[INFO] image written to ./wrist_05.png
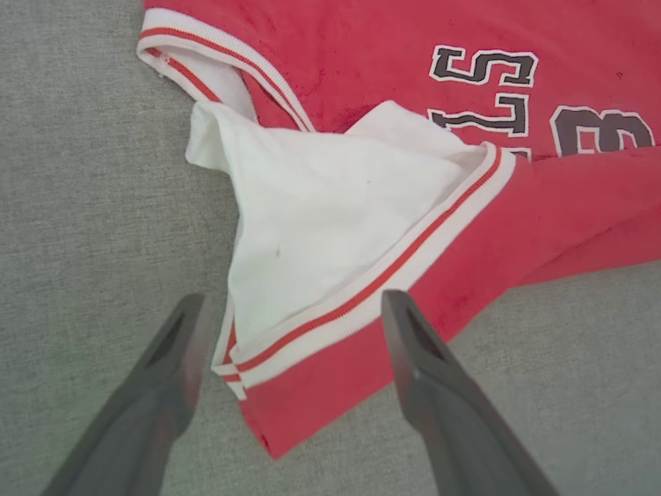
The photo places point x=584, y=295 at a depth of 237 mm.
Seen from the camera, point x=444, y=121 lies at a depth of 224 mm.
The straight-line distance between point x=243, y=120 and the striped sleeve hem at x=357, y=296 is 79 mm.
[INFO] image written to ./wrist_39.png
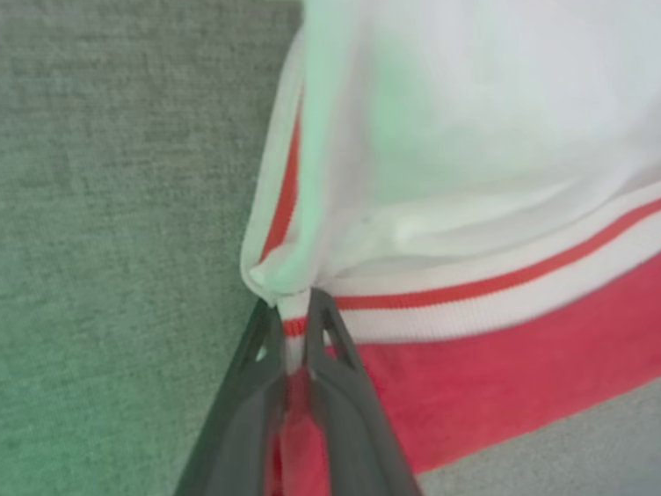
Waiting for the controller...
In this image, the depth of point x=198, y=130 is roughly 78 mm.
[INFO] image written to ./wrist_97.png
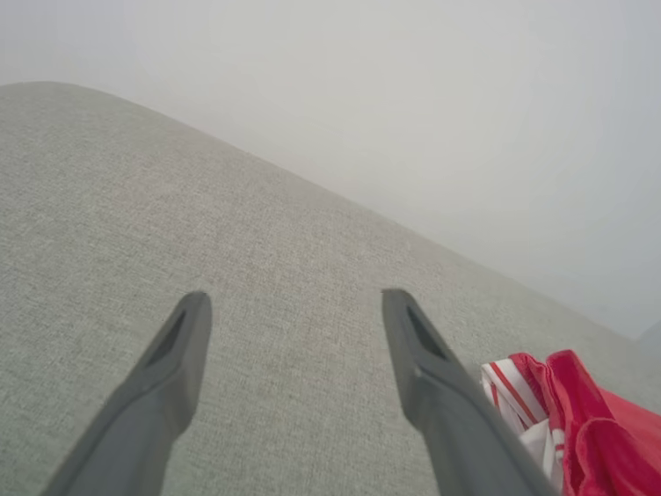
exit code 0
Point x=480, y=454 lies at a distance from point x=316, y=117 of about 537 mm.
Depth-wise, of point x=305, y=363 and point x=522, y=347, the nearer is point x=305, y=363.
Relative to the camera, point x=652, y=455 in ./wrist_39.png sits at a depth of 167 mm.
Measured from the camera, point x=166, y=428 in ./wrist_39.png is 95 mm away.
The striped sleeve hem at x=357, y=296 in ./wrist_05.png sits 169 mm from the camera.
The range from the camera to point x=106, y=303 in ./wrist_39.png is 82 mm.
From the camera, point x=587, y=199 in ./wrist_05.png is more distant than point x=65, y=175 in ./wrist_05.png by 44 mm.
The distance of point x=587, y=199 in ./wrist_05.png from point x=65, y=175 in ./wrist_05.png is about 242 mm.
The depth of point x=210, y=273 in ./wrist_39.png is 86 mm.
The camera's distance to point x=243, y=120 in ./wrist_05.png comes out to 156 mm.
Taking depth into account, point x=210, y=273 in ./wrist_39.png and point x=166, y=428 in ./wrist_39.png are 38 mm apart.
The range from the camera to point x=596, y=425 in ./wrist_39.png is 148 mm.
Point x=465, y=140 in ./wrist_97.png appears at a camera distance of 570 mm.
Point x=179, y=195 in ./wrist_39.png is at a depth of 80 mm.
